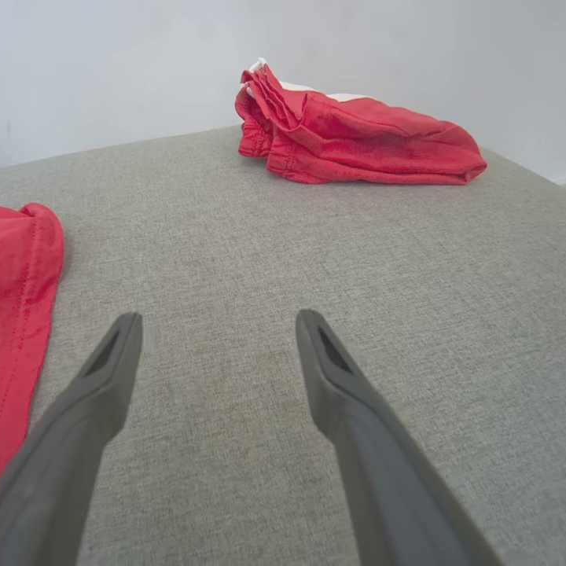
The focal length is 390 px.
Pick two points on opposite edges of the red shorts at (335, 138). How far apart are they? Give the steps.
Actual size ≈ 19.6 cm
Endpoints: (235, 105), (466, 183)
Size in the image = √((466 − 235)² + (183 − 105)²) = 244 px
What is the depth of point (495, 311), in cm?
18.7
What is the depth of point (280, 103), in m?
0.291
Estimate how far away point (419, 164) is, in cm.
27.5
